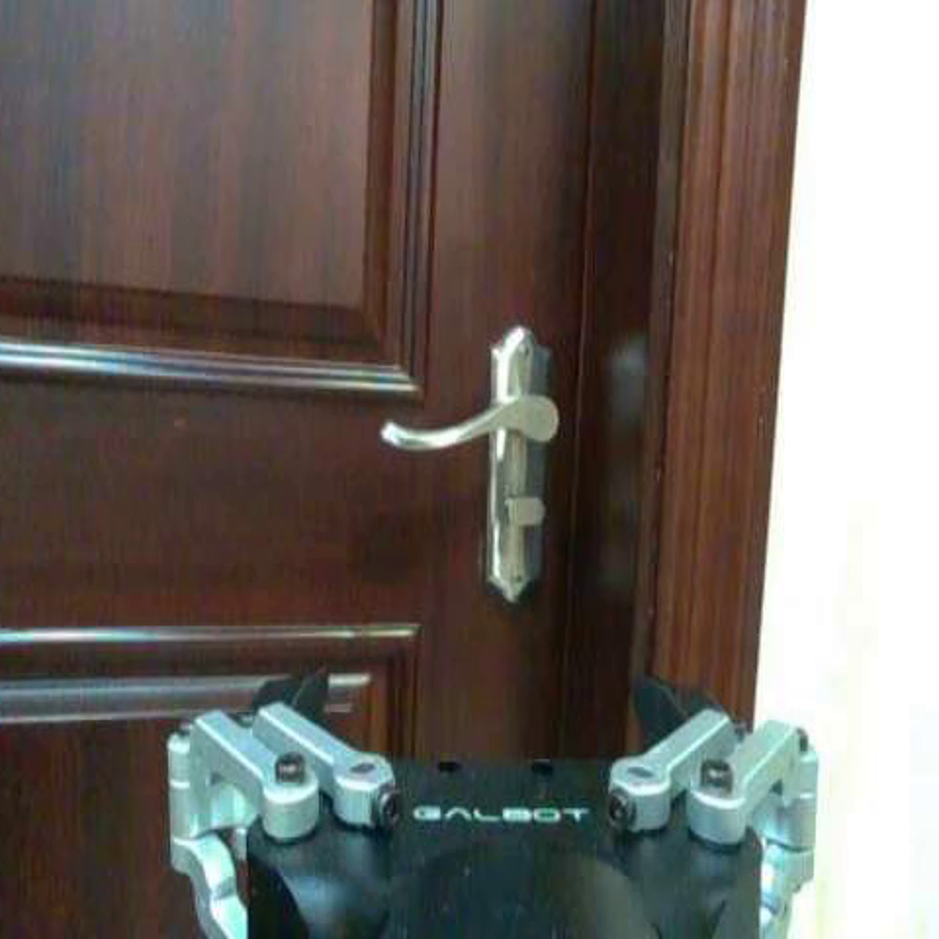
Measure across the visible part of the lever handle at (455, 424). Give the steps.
Physical size ≈ 11.3 cm
Endpoints: (381, 431), (559, 416)
Size in pixels = sqrt((559 - 381)^2 + (431 - 416)^2) = 179 px
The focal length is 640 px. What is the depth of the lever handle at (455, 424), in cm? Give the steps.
Distance from the camera = focal length * physical size / size in pixels = 640 * 11.3 / 179 = 40.4 cm
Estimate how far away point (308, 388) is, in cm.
41.4
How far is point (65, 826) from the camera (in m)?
0.397
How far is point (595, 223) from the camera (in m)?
0.432
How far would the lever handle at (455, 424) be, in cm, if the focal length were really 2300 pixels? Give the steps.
Distance from the camera = focal length * physical size / size in pixels = 2300 * 11.3 / 179 = 145.2 cm
